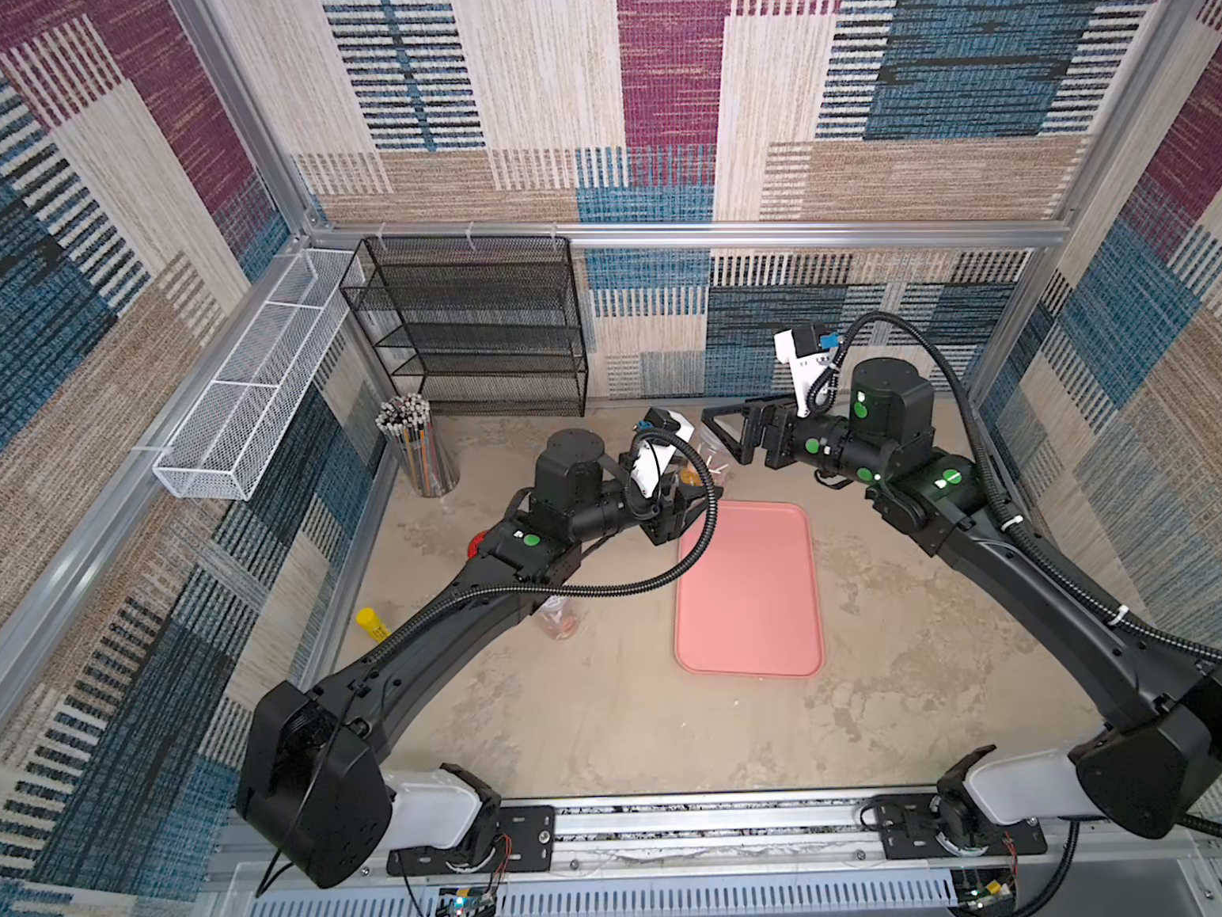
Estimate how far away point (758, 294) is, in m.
1.091
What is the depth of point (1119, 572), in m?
0.884
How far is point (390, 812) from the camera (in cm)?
45.6
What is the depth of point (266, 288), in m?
0.851
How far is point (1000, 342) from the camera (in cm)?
114.5
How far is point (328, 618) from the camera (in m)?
1.003
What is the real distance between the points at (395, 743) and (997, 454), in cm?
116.8
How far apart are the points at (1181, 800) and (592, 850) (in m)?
0.608
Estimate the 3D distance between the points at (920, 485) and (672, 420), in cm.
25.0
